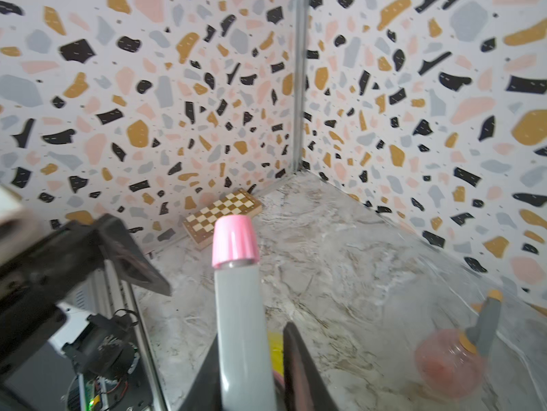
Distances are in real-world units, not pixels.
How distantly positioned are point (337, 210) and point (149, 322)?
24.18 inches

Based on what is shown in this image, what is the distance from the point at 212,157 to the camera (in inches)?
29.05

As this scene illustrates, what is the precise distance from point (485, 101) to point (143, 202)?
84.3 centimetres

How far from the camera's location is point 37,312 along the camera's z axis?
166 mm

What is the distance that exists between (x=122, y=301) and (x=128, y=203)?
0.246 meters

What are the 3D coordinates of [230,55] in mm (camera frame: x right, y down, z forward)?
(-122, -387, 627)

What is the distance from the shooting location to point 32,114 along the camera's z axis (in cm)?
43.2

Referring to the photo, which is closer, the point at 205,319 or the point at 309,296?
the point at 205,319

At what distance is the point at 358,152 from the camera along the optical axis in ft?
2.466

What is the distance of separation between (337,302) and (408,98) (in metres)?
0.488

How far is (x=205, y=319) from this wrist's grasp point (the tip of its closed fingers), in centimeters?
50.1

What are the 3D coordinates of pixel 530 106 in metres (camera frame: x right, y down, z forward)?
(0.456, -0.164, 0.442)

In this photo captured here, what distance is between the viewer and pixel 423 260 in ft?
2.077

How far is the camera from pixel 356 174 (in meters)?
0.791

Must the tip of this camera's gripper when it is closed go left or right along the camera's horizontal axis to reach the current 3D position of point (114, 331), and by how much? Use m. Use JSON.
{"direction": "left", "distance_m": 0.270}

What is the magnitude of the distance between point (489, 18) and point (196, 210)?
81.4cm

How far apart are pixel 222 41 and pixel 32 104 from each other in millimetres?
443

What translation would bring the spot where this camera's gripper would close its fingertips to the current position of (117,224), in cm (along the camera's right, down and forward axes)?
(-13.4, -3.4, 10.2)

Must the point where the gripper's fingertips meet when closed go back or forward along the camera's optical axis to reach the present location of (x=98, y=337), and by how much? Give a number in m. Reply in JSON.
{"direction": "forward", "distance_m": 0.268}

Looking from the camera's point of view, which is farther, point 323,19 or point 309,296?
point 323,19

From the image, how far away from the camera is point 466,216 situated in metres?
0.592

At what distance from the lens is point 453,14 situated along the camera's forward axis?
0.464 metres

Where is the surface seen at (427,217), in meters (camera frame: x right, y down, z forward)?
(0.423, 0.031, 0.667)

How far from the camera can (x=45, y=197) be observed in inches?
19.82

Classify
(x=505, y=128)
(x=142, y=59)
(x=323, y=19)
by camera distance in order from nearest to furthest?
(x=505, y=128)
(x=142, y=59)
(x=323, y=19)

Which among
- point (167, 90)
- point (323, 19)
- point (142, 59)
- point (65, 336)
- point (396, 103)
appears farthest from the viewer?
point (323, 19)

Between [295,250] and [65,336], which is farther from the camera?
[295,250]
